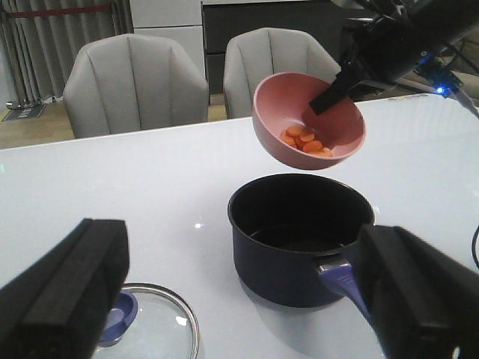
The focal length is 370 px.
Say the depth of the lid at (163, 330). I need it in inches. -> 15.7 in
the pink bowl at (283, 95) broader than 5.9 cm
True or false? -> true
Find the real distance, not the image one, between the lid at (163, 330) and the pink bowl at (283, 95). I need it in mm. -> 301 mm
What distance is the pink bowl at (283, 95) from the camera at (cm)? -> 45.5 cm
